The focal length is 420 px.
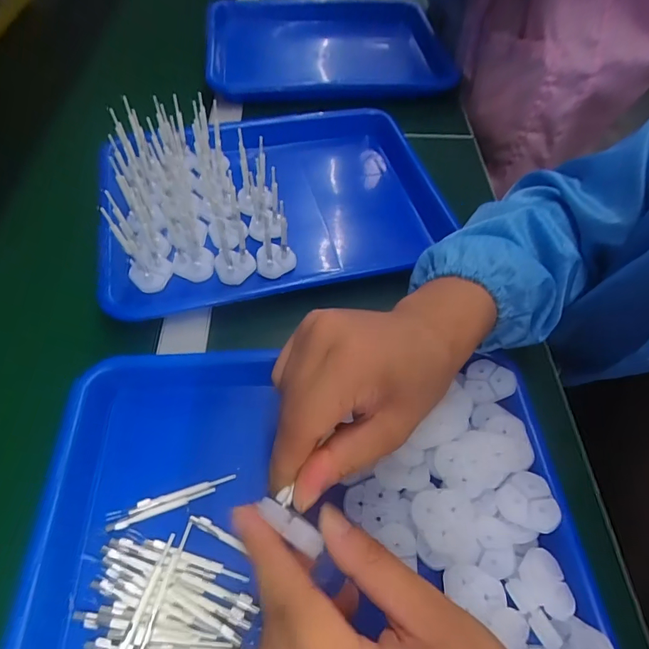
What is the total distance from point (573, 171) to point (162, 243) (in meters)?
0.363

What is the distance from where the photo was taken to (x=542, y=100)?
0.501m

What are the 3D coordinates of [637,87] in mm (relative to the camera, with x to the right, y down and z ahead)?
(382, -289, 514)

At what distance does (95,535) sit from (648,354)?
371 mm

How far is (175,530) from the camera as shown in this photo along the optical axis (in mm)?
274

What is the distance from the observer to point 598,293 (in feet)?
1.055

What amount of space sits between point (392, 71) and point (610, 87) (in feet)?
1.217

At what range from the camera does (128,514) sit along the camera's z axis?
27.6 centimetres

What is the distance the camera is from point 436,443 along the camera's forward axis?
0.284 metres

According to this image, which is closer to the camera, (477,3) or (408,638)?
(408,638)

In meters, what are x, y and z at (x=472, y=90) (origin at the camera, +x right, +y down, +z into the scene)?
(0.194, -0.305, 0.552)

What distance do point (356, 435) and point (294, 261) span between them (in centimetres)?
22.1

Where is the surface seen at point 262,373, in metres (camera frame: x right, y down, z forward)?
(-0.048, 0.038, 0.327)

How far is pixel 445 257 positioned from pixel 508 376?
102 millimetres

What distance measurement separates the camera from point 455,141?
55.0cm

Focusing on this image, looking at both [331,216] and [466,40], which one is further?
[466,40]

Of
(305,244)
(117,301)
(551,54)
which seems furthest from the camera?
(551,54)

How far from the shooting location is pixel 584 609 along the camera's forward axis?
0.814 feet

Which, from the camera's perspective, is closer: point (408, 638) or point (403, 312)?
point (408, 638)

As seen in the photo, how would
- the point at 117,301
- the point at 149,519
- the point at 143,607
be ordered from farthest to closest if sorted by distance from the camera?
the point at 117,301, the point at 149,519, the point at 143,607

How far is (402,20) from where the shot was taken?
0.700m

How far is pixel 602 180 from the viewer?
1.052 feet
